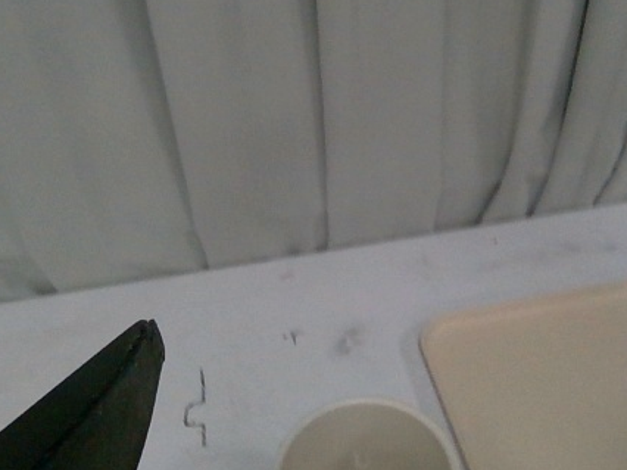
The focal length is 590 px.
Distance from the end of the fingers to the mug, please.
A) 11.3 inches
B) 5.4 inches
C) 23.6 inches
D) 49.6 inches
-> A) 11.3 inches
